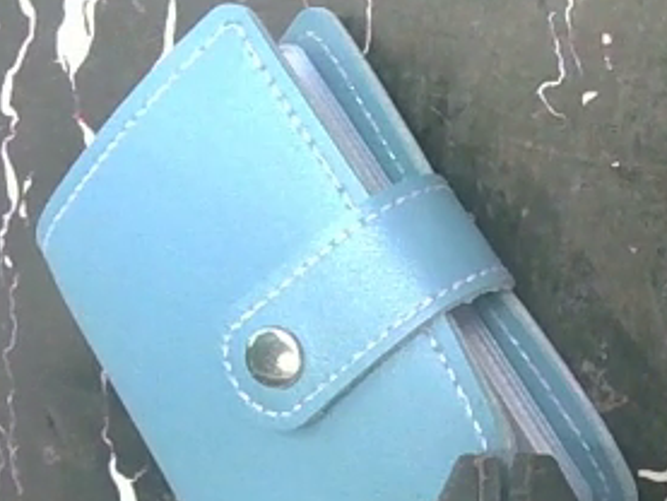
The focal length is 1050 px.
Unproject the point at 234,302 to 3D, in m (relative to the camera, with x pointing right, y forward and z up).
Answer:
(-0.015, 0.175, -0.009)

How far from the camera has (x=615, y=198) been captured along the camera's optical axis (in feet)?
0.526

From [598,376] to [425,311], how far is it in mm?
32

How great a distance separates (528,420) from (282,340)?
0.041m

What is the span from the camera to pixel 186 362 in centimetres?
18.4

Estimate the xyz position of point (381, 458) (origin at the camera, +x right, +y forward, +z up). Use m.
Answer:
(0.008, 0.161, -0.032)

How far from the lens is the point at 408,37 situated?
7.29 inches

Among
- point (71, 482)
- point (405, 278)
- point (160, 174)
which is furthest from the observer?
point (71, 482)

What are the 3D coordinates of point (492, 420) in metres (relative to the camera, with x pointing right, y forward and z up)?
(0.023, 0.151, -0.025)

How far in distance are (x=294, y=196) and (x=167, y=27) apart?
72 mm

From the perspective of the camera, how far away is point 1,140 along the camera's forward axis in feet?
0.865

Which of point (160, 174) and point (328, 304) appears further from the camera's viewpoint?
point (160, 174)

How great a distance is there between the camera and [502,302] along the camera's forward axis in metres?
0.164

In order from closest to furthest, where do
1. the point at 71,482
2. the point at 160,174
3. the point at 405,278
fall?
the point at 405,278 → the point at 160,174 → the point at 71,482

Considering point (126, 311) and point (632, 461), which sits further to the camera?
point (126, 311)

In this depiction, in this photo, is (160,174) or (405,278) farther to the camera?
(160,174)

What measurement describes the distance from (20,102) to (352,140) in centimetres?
11.5

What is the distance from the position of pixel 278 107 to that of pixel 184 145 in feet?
0.064

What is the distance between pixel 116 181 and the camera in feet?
0.623

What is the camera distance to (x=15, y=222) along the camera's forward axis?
10.32 inches

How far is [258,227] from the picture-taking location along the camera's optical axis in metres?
0.172

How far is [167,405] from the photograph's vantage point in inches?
7.42

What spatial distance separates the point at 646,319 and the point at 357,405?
47 mm
